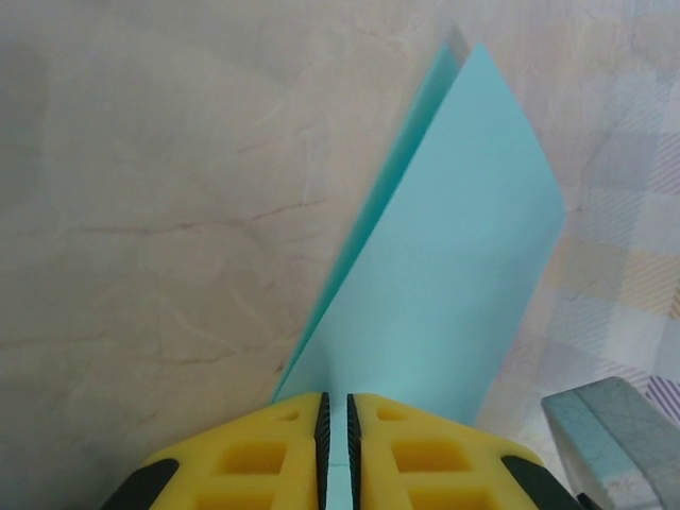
### Nearer to camera: the point at 444,78, or the point at 633,98?
the point at 444,78

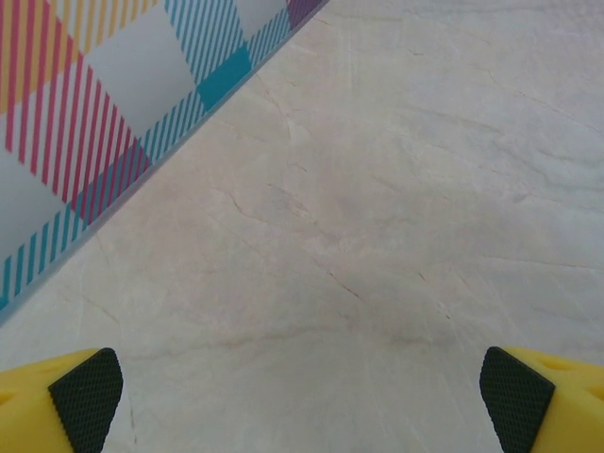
### Nearer to camera: the point at 110,105, or the point at 150,366?
the point at 150,366

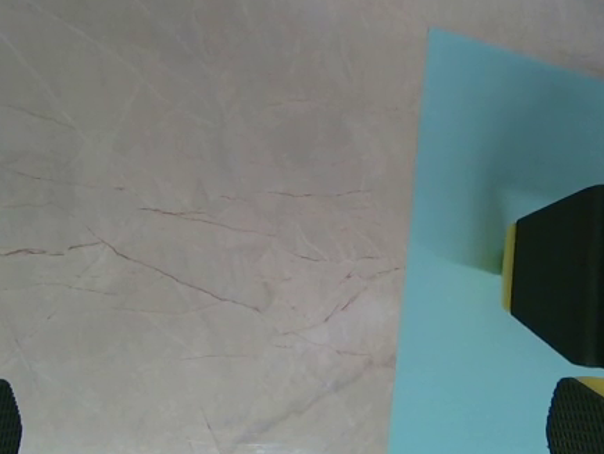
### Nearer to camera: the point at 27,22, or the point at 333,99?
the point at 27,22

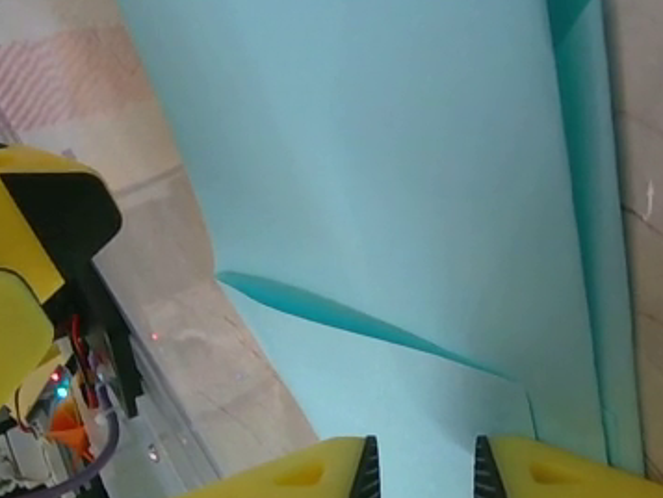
### Nearer to camera: the point at 312,465, or the point at 654,106?
the point at 654,106

